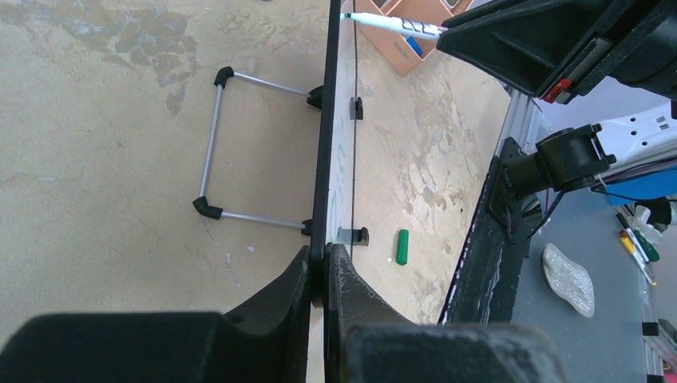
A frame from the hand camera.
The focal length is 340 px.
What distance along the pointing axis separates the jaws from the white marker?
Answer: 17.1 cm
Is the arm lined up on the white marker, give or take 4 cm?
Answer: No
